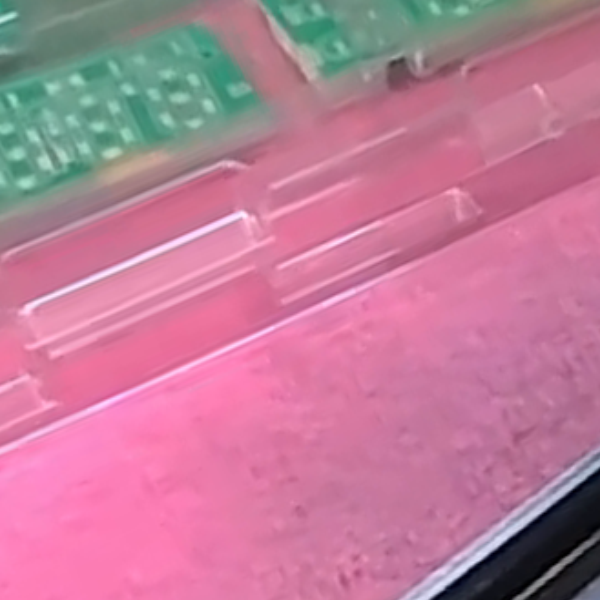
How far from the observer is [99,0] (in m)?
0.344

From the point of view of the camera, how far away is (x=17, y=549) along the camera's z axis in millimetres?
279

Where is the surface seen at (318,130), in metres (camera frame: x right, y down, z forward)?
(0.004, -0.039, 0.315)

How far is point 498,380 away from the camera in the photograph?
29.3 centimetres

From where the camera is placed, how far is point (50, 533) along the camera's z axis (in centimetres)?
28.0

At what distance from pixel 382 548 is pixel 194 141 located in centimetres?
10.1

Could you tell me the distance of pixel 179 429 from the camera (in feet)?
0.955

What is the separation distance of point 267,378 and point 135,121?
0.069m

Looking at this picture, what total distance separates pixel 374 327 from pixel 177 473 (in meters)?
0.051

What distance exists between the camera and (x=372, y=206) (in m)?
0.311

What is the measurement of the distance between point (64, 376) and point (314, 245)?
2.33 inches

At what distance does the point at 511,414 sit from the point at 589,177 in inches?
2.48

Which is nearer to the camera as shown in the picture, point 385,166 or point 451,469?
point 451,469

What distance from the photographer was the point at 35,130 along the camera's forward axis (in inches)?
12.60

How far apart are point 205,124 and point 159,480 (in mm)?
81

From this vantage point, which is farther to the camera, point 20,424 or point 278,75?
point 278,75

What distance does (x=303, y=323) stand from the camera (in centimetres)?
30.1

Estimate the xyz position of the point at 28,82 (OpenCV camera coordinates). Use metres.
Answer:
(-0.063, -0.051, 0.333)

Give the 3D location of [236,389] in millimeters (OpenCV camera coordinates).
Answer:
(-13, 18, 295)

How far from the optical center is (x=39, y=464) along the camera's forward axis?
290 millimetres
